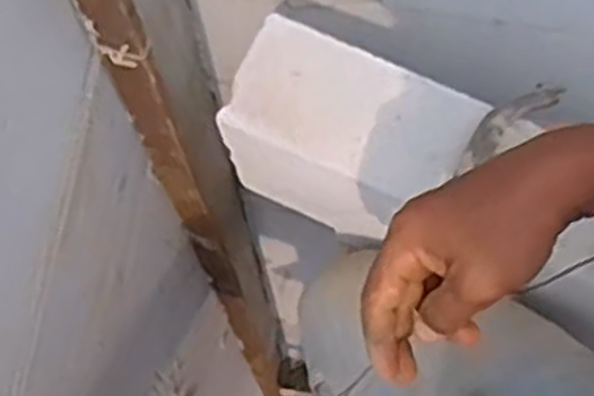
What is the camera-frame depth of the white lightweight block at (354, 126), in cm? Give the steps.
Edges: (234, 77), (450, 175)
Real size across the line of sight ~ 19.7 cm
Size in the image = sqrt((450 - 234)**2 + (175 - 77)**2) = 237 px
Focal length ~ 920 px
Distance = focal length * real size / size in the image = 920 * 19.7 / 237 = 76.5 cm
